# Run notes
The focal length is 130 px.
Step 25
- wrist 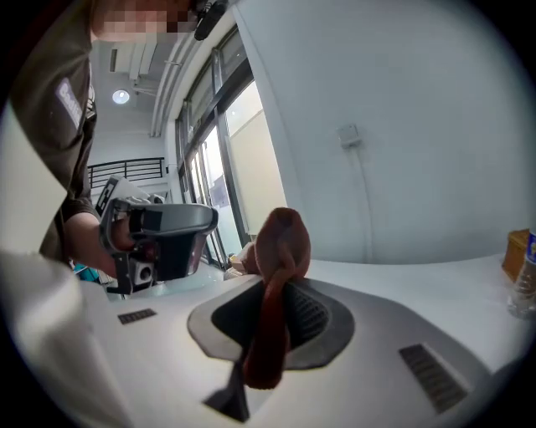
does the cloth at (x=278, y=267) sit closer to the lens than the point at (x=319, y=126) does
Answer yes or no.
Yes.
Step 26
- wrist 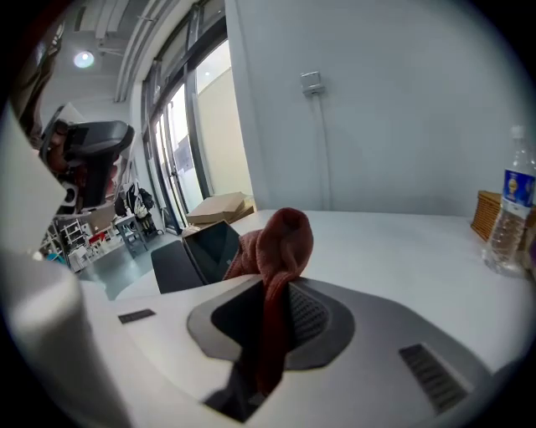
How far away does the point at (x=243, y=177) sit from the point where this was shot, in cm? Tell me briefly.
The point at (x=243, y=177) sits about 108.1 cm away.
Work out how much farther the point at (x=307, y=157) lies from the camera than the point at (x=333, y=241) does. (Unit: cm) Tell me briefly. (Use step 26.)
By about 19.9 cm.
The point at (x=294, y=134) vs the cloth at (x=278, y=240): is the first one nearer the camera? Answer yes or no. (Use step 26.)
No.
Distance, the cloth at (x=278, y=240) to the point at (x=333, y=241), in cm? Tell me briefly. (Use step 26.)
22.4 cm or so.
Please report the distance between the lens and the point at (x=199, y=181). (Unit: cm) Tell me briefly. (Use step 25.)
Looks like 209.8 cm.
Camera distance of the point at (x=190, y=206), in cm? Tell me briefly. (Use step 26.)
Looks like 172.3 cm.
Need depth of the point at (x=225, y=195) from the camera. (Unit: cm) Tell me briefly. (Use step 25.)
Its depth is about 162.4 cm.
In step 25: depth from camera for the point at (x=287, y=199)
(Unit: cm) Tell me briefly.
64.3 cm or so.
